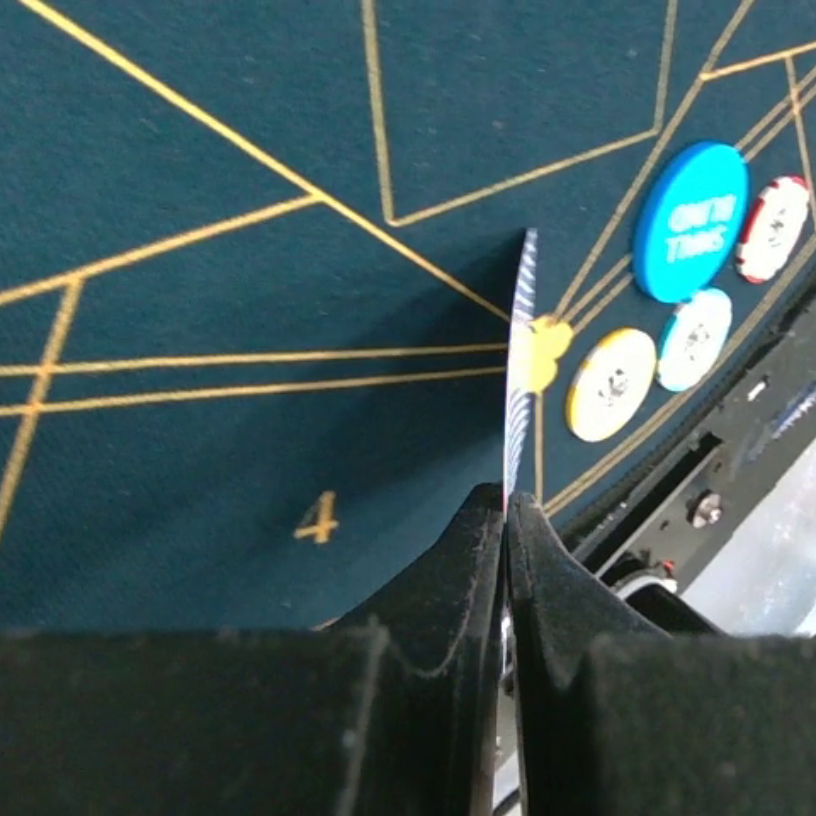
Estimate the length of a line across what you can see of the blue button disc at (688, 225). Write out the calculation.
Real span ~ 4.9 cm
Endpoints: (661, 299), (719, 143)
Apparent span = sqrt((719 - 661)**2 + (299 - 143)**2) = 166 px
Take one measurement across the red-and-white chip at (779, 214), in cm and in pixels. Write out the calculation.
Real span ~ 4.0 cm
Endpoints: (747, 279), (798, 177)
Apparent span = sqrt((798 - 747)**2 + (279 - 177)**2) = 114 px
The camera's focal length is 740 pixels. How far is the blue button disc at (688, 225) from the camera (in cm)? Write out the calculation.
Distance = focal length * real span / apparent span = 740 * 4.9 / 166 = 21.8 cm
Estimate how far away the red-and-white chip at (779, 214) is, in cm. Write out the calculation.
Distance = focal length * real span / apparent span = 740 * 4.0 / 114 = 26.0 cm
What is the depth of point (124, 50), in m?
0.106
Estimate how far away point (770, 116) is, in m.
0.235
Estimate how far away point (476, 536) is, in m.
0.112
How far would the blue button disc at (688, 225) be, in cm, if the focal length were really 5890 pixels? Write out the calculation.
Distance = focal length * real span / apparent span = 5890 * 4.9 / 166 = 173.9 cm
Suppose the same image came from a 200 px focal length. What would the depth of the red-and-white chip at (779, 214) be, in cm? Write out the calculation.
Distance = focal length * real span / apparent span = 200 * 4.0 / 114 = 7.0 cm
